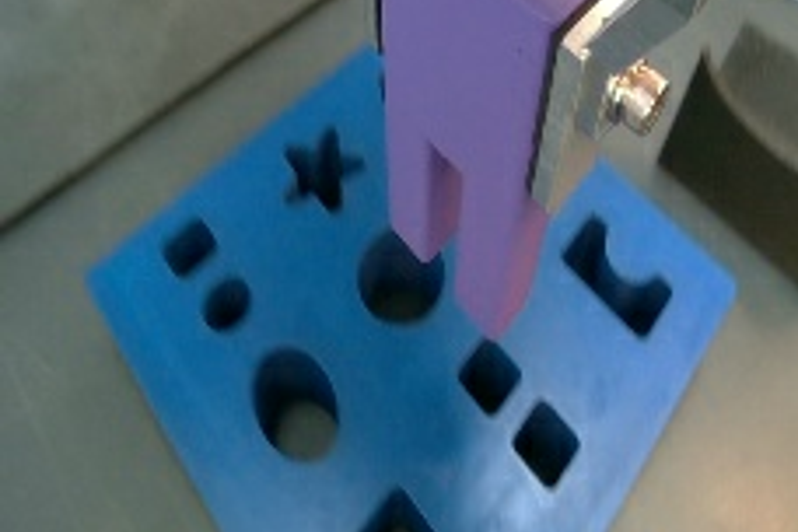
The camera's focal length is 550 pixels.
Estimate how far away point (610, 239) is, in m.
0.284
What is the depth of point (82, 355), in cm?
29.6
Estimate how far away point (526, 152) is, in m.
0.133
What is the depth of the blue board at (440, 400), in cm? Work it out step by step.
Real size ≈ 24.3 cm
Edge pixels: (138, 234), (620, 499)
Size in the image = √((620 − 138)² + (499 − 234)²) = 550 px
Depth = focal length × real size / size in the image = 550 × 24.3 / 550 = 24.3 cm
